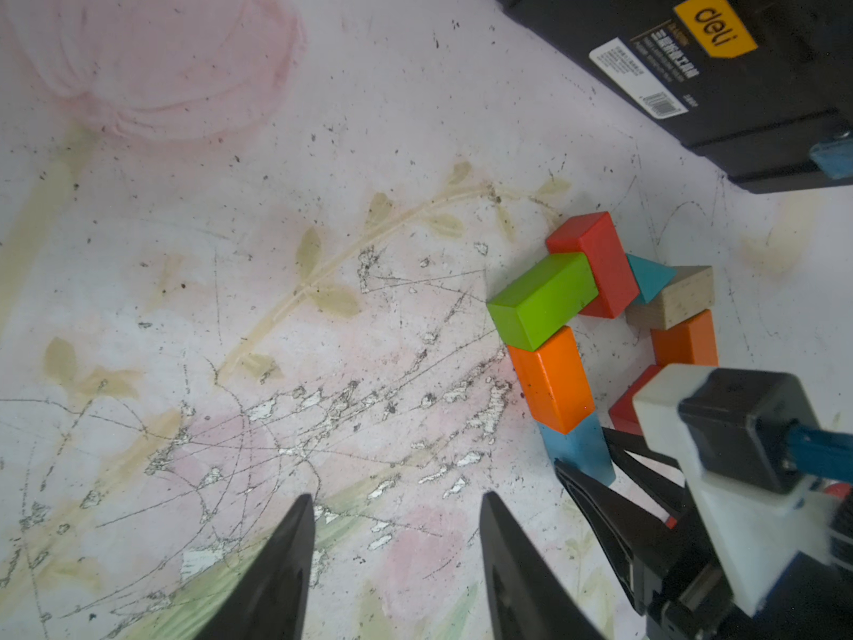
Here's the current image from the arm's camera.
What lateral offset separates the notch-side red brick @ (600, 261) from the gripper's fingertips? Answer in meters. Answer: 0.13 right
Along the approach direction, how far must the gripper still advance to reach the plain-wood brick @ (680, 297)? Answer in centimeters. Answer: 17
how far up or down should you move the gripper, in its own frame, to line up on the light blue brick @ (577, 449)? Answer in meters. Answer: 0.09 down
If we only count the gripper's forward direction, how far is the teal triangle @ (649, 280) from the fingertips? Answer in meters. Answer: 0.16
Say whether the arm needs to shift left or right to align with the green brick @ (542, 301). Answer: right
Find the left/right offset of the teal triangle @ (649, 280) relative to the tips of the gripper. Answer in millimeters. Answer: 171 right
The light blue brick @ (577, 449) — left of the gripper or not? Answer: no
